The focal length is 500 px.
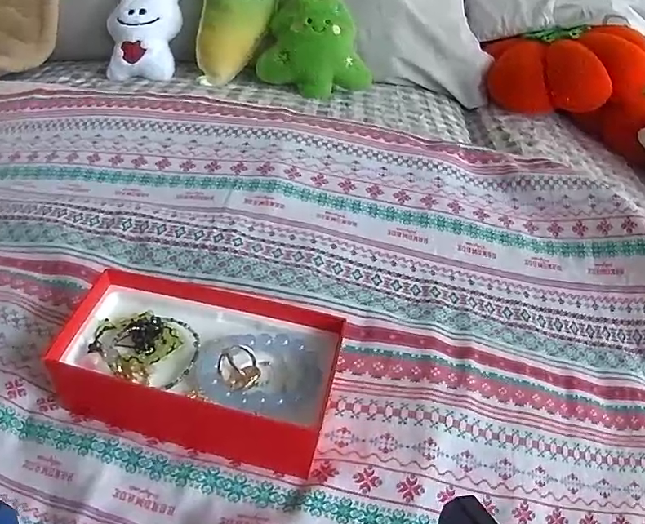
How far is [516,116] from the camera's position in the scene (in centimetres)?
79.8

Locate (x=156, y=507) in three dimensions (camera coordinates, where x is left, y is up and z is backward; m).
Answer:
(0.098, -0.147, -0.265)

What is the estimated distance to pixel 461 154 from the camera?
0.566m

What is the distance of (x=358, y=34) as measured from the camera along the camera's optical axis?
742 millimetres

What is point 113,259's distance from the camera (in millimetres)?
408

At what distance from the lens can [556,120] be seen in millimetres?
826

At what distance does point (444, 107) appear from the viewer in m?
0.808

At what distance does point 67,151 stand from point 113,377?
1.220ft

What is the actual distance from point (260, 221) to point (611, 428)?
35.8 centimetres

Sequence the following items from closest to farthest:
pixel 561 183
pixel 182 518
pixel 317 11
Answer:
pixel 182 518
pixel 561 183
pixel 317 11

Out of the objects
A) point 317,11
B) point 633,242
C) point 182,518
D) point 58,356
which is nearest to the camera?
point 182,518

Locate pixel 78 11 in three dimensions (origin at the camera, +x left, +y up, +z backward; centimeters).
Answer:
(38.3, 45.2, -71.5)

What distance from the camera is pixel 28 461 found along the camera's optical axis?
0.269 metres

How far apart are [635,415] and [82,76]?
0.863 m

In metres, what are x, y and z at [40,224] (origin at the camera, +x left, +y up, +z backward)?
(0.260, 0.044, -0.420)

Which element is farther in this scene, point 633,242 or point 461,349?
point 633,242

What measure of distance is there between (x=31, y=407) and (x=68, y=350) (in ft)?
0.187

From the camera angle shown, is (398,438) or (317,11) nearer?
(398,438)

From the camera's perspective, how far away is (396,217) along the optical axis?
0.499 metres

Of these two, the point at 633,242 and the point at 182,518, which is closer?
the point at 182,518

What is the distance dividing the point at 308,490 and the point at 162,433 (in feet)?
0.329

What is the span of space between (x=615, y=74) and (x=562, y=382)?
59.1 centimetres

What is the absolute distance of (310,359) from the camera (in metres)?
0.316
